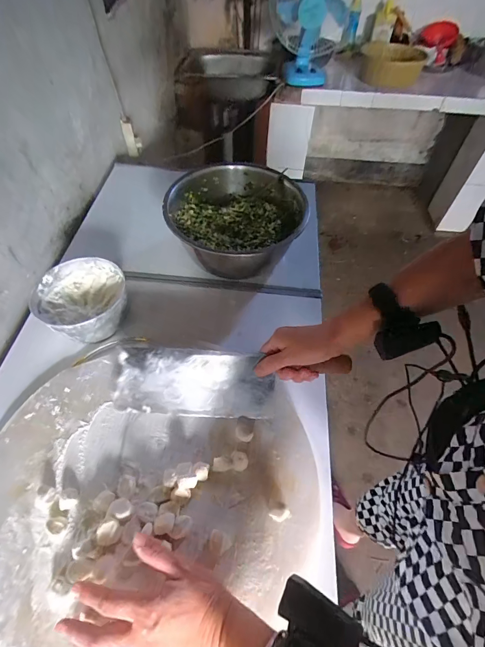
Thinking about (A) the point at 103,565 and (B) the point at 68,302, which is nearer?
(A) the point at 103,565

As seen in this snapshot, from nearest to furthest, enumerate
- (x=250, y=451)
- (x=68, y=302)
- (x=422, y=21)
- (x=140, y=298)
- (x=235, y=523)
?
(x=235, y=523) < (x=250, y=451) < (x=68, y=302) < (x=140, y=298) < (x=422, y=21)

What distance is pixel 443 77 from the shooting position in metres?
1.434

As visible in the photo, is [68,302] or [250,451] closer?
[250,451]

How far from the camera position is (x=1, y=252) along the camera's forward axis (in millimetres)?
597

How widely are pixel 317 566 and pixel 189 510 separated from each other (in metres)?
0.165

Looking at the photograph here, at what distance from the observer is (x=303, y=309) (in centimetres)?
64.4

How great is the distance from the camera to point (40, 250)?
2.305ft

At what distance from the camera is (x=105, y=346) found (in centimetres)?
54.2

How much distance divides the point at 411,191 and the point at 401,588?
2.438 meters

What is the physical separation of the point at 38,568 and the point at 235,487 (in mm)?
241

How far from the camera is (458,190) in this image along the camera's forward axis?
5.829ft

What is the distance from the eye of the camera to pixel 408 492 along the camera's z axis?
26.00 inches

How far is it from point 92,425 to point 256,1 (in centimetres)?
215.7

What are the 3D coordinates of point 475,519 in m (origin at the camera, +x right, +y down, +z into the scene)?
(0.191, 0.160, 0.268)

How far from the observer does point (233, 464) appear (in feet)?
1.424

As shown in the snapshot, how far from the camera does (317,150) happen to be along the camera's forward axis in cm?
242.2

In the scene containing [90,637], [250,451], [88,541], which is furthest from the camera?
[250,451]

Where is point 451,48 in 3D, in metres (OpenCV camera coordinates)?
(0.864, -1.137, 1.347)

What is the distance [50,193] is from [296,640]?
2.857 feet

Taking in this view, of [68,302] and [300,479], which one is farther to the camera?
[68,302]

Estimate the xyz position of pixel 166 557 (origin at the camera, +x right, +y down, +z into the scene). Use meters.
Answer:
(-0.079, 0.241, 0.336)

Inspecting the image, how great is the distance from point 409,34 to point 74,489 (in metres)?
2.128
